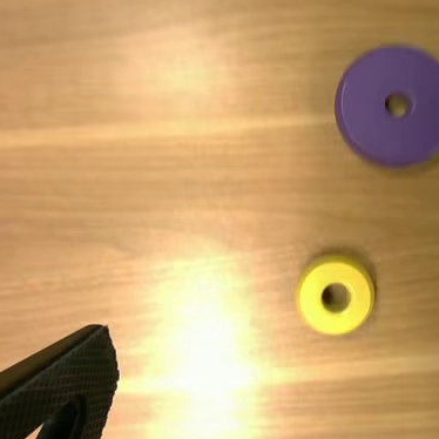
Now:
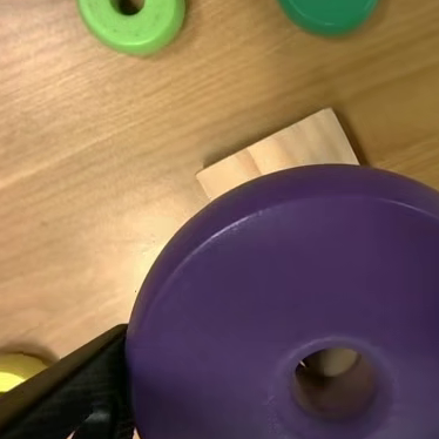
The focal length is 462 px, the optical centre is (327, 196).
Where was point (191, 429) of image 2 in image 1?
moved
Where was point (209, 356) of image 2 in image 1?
out of view
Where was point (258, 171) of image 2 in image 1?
out of view
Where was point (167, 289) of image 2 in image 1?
on the gripper
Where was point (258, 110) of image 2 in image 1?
out of view
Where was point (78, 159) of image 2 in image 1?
out of view
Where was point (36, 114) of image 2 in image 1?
out of view
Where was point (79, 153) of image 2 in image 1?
out of view
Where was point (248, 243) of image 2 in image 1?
out of view
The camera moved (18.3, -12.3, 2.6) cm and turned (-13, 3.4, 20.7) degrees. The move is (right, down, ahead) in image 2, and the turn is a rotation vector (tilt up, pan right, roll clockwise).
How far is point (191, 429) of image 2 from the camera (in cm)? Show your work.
Match in image 1: it moved, so can't triangulate
Depth by eye ≈ 7.8 cm
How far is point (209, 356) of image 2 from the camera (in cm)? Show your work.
Match in image 1: out of view, so can't triangulate
Depth by eye ≈ 7.6 cm
